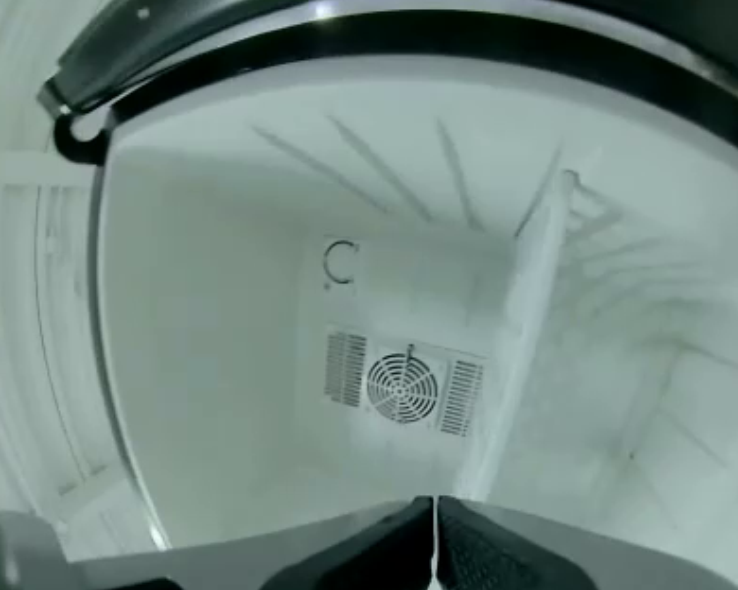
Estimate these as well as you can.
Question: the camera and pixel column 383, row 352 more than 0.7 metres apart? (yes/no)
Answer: no

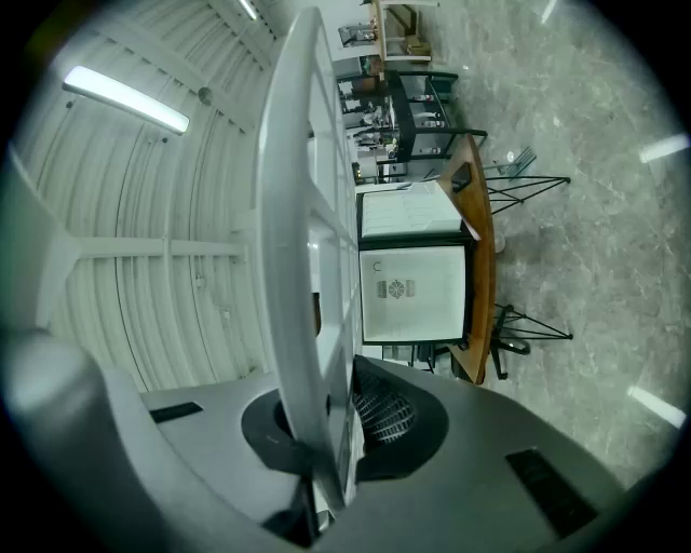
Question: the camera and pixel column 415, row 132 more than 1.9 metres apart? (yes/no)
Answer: no

